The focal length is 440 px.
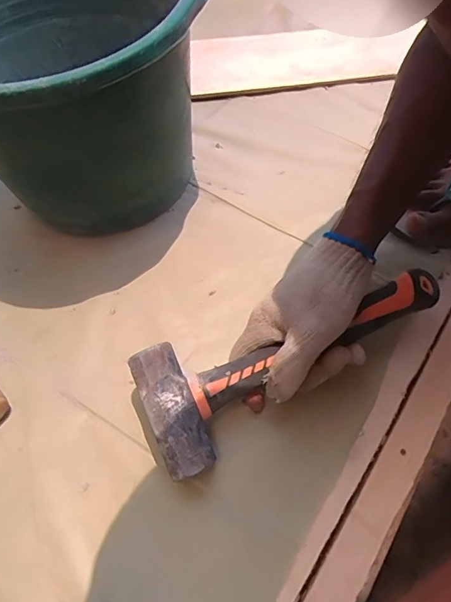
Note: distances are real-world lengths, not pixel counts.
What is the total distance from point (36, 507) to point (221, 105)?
20.92 inches

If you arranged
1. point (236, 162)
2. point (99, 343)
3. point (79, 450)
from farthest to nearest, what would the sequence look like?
point (236, 162), point (99, 343), point (79, 450)

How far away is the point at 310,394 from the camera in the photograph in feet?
1.326

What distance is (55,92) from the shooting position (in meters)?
0.303

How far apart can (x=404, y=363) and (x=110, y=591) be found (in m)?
0.298

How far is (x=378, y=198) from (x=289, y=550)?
0.290m

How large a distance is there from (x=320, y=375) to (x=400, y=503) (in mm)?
116

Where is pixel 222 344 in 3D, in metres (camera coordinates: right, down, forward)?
(-0.001, 0.038, 0.441)

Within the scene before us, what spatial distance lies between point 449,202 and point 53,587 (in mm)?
501

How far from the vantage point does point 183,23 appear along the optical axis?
0.344m

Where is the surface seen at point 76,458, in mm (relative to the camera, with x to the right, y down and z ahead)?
(-124, 128, 397)

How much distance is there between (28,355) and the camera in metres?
0.440

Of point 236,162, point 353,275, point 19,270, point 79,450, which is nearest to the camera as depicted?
point 353,275

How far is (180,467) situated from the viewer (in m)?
0.353

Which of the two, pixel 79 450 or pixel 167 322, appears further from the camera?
pixel 167 322

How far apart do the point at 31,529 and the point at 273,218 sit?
37.3 centimetres

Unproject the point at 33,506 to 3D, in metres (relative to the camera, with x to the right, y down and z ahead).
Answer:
(-0.150, 0.158, 0.379)

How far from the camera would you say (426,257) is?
0.473 metres

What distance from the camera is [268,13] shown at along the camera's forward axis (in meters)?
0.753

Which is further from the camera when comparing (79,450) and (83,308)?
(83,308)

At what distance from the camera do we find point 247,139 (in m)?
0.595

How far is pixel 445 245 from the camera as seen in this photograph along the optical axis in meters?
0.471
